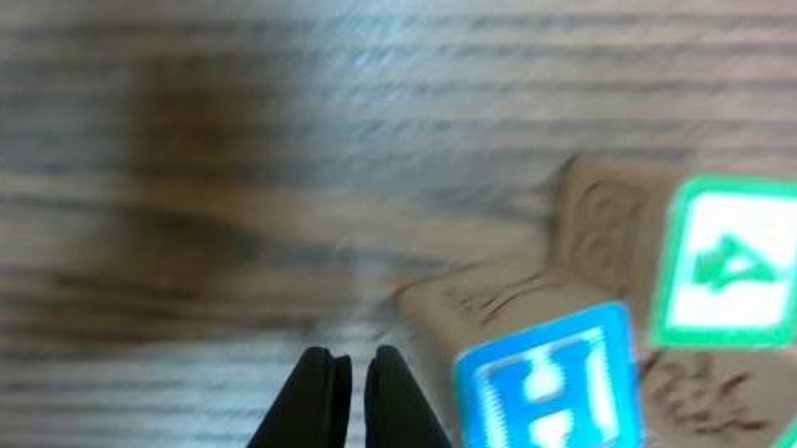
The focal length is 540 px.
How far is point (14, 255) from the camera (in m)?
0.098
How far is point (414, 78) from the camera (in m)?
0.106
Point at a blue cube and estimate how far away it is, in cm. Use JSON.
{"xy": [546, 379], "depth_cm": 8.6}
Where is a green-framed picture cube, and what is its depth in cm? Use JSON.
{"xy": [696, 245], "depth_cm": 8.7}
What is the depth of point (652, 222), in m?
0.090
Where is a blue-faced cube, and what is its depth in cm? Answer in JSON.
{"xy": [524, 333], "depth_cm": 8.4}
